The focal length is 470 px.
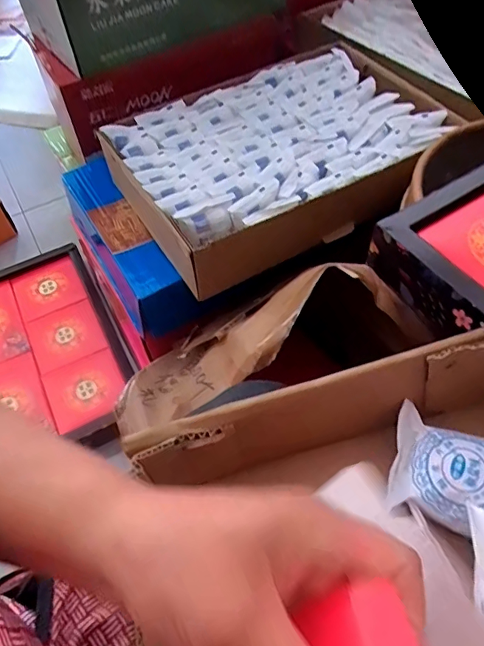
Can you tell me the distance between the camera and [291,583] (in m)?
0.17

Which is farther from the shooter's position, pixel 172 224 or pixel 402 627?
pixel 172 224

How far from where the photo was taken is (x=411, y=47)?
838 millimetres

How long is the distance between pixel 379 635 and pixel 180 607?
68mm

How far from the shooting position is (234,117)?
743 mm

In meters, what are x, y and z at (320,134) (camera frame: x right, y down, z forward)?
(0.116, -0.278, 0.702)

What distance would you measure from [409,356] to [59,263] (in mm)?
875

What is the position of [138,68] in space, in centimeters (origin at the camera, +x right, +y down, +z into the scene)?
(-17.7, -43.5, 81.2)

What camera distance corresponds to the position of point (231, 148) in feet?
2.27

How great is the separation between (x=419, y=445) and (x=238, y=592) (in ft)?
0.73

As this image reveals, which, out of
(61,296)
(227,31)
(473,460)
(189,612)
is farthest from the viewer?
(61,296)

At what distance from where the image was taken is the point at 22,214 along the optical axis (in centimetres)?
123.0

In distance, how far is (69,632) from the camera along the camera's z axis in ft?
1.00

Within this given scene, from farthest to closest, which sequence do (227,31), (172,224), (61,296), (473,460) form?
(61,296) → (227,31) → (172,224) → (473,460)

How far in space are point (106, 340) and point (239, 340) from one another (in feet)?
1.28

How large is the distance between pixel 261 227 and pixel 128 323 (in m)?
0.38

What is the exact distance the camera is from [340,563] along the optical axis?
0.17m

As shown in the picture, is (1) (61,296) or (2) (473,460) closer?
(2) (473,460)

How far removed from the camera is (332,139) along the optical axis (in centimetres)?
69.1

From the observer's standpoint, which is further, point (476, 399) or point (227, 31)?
point (227, 31)

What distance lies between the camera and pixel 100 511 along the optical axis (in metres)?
0.18

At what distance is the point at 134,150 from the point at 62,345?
0.39 metres

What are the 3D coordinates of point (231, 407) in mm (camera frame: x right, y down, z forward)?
(-7, 59, 331)
